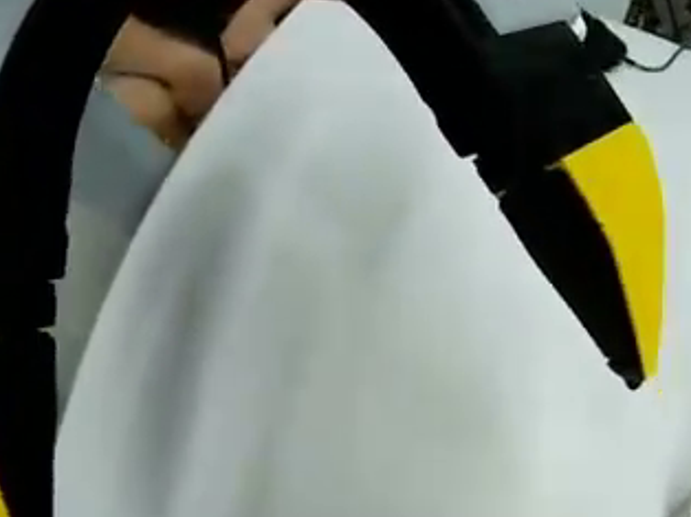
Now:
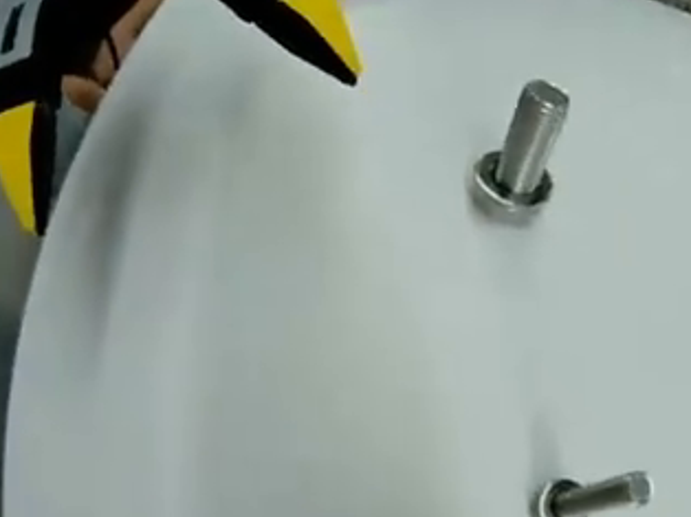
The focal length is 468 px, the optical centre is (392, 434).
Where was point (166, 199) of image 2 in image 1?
[255, 385]
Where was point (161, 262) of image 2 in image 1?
[238, 508]
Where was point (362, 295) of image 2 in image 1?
out of view
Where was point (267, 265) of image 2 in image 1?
out of view
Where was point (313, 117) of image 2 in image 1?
[495, 300]
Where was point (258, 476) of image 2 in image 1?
out of view
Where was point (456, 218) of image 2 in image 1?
out of view
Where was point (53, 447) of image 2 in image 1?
out of view
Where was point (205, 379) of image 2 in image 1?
out of view
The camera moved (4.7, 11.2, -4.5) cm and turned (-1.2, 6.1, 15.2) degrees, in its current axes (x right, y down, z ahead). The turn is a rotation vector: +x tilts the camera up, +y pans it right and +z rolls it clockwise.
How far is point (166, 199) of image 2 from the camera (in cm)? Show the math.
Same point in image 1: (255, 385)
Lens distortion: too large to triangulate
Depth ~ 19.0 cm
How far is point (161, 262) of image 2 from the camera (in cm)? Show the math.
Same point in image 1: (238, 508)
Lens distortion: too large to triangulate
Depth ~ 18.1 cm
